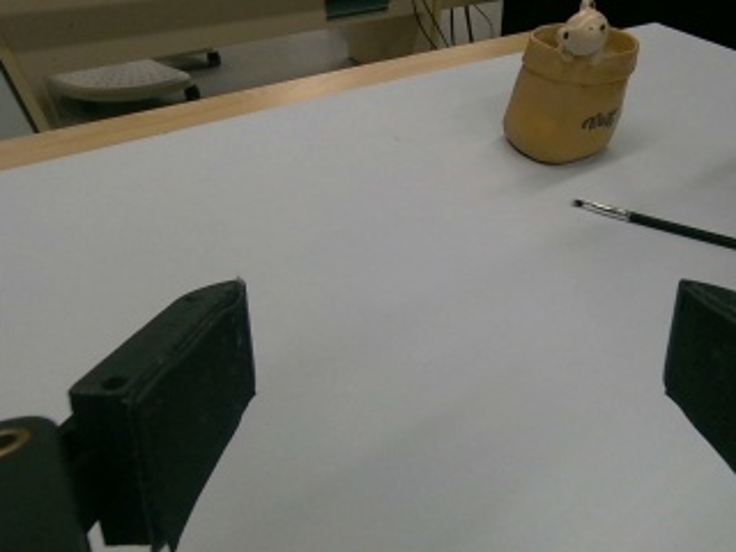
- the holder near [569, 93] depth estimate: 32.2 centimetres
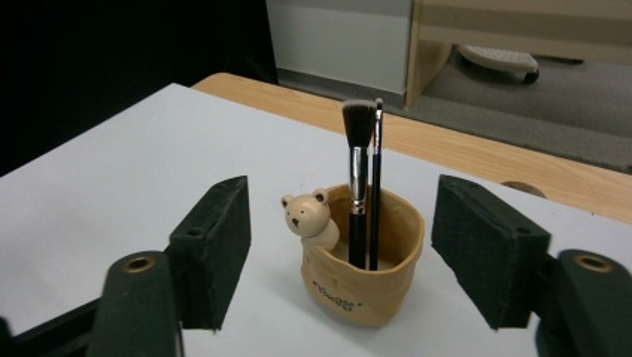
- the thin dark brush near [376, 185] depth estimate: 21.9 centimetres
